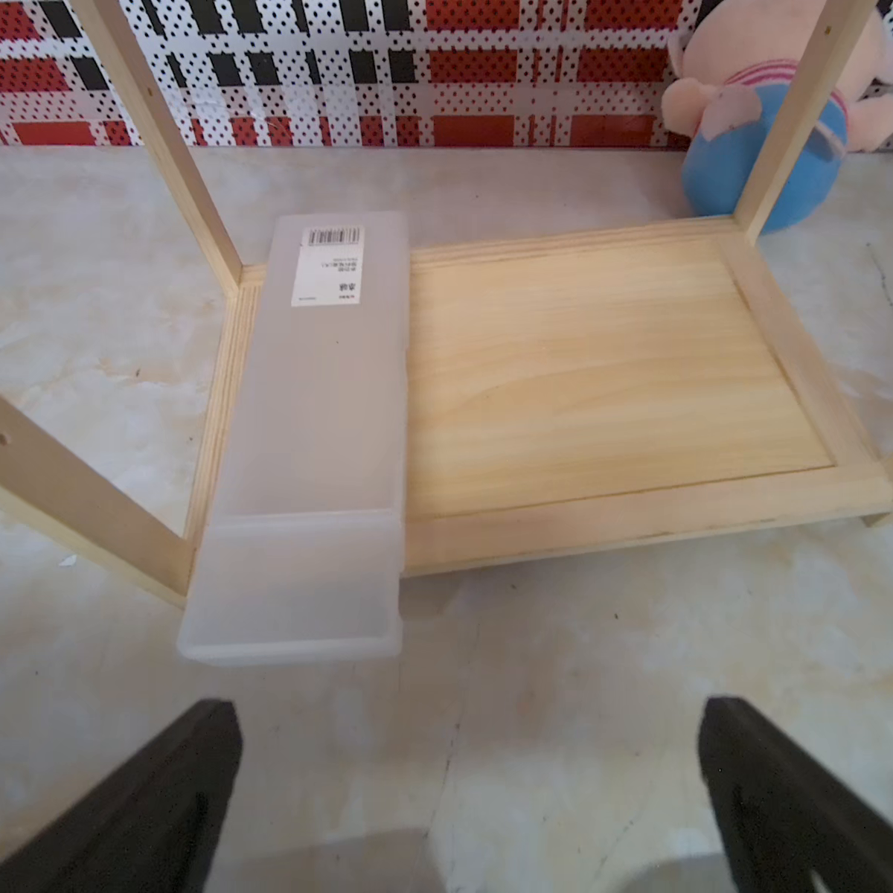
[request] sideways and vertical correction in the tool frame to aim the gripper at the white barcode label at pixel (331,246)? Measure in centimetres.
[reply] It's 6.8 centimetres left and 5.5 centimetres up in the gripper's frame.
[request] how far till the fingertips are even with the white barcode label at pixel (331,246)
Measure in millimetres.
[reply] Approximately 208 millimetres.
